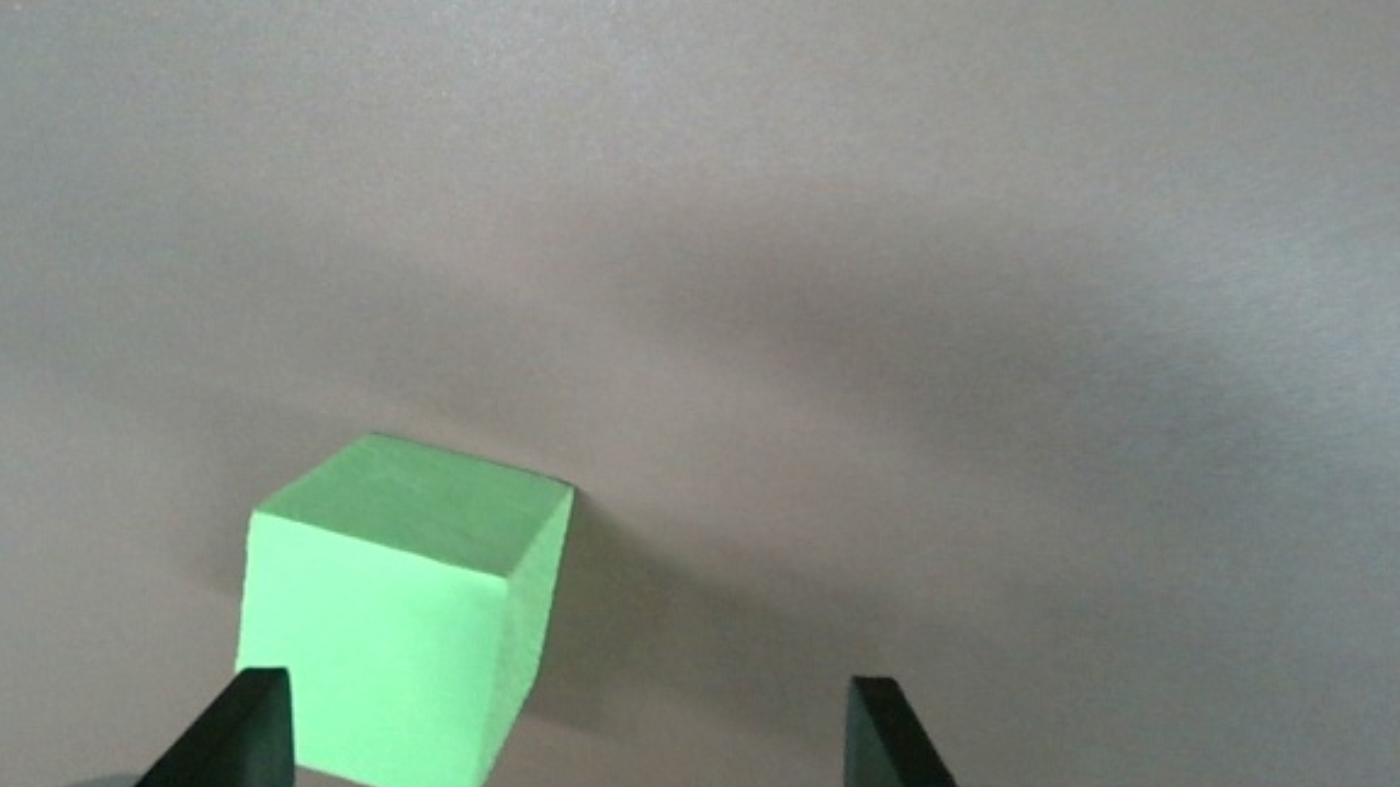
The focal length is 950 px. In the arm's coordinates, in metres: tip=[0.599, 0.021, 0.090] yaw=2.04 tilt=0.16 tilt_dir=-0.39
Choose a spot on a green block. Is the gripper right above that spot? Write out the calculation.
Green block: at (404, 564)
Where the gripper would land: (634, 527)
Offset right in the picture ≈ -0.042 m
Offset up in the picture ≈ 0.014 m (as if seen from straight overhead; perspective puts the point's pixel below the landing spot)
Picture right, in the arm's axes = (cos(yaw), sin(yaw)) = (cos(2.04), sin(2.04)) = (-0.452, 0.892)
Picture up, in the arm's axes = (-sin(yaw), cos(yaw)) = (-0.892, -0.452)
Move = offset right · picture right + offset up · picture up = -0.042 · (-0.452, 0.892) + 0.014 · (-0.892, -0.452) = (0.006, -0.044) m
Goal = tip + move = (0.599, 0.021) + (0.006, -0.044) = (0.605, -0.023) m
Distance to move = √(0.006² + (-0.044)²) = 0.044 m
Lined up (within 0.02 m)? 0.044 ≥ 0.02, so no
